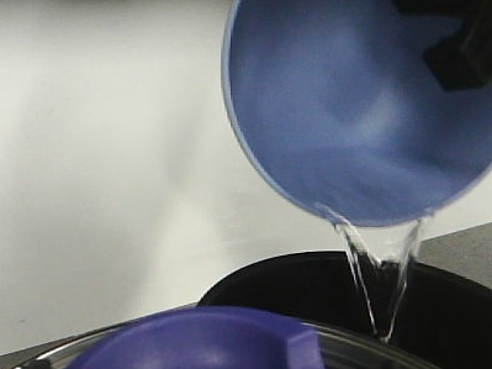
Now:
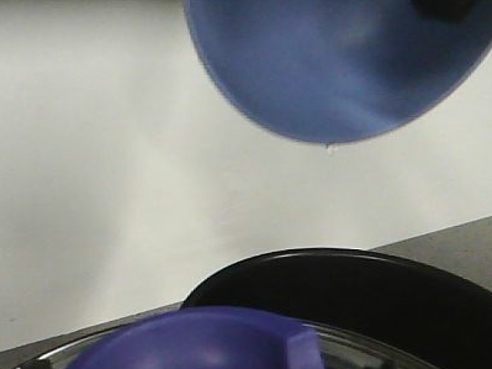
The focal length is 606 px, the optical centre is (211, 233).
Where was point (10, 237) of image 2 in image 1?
[22, 239]
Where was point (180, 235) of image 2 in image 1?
[190, 237]
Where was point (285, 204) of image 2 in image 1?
[294, 207]
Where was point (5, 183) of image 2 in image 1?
[18, 185]
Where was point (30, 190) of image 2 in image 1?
[42, 193]
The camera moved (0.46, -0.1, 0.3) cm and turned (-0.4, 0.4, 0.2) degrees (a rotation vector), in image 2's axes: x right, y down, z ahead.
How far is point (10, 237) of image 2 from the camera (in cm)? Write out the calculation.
Same point in image 1: (22, 239)
Lens distortion: small
Corrected for the turn = (22, 239) rotated by (0.4, -0.4, -0.2) degrees = (17, 235)
Parallax in x = 17 - 10 = 7 px, too small to triangulate
Depth by eye ≈ 44.7 cm
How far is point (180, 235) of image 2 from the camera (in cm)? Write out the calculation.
Same point in image 1: (190, 237)
Lens distortion: small
Corrected for the turn = (190, 237) rotated by (0.4, -0.4, -0.2) degrees = (186, 233)
Parallax in x = 186 - 180 = 6 px, too small to triangulate
Depth by eye ≈ 51.7 cm
